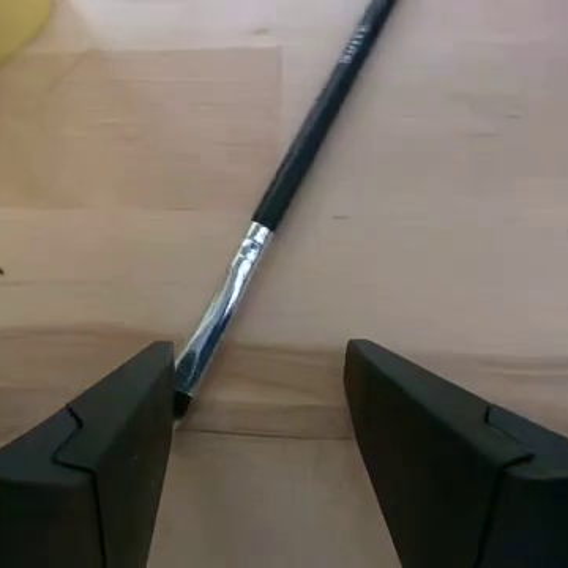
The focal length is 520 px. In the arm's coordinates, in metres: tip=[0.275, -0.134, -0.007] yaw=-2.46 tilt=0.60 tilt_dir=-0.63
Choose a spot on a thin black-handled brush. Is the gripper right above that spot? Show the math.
Thin black-handled brush: pixel (199, 349)
Going straight down, the gripper lands at: (277, 371)
Gap right in the picture ≈ -0.018 m
Gap up in the picture ≈ 0.005 m
Picture right, in the arm's axes = (cos(yaw), sin(yaw)) = (cos(-2.46), sin(-2.46)) = (-0.777, -0.630)
Picture up, in the arm's axes = (-sin(yaw), cos(yaw)) = (0.630, -0.777)
Move = gap right × picture right + gap up × picture up = -0.018 × (-0.777, -0.630) + 0.005 × (0.630, -0.777) = (0.017, 0.007) m
Goal = tip + move = (0.275, -0.134) + (0.017, 0.007) = (0.292, -0.127) m
Distance to move = √(0.017² + 0.007²) = 0.018 m
Lined up (within 0.02 m)? 0.018 < 0.02, so yes
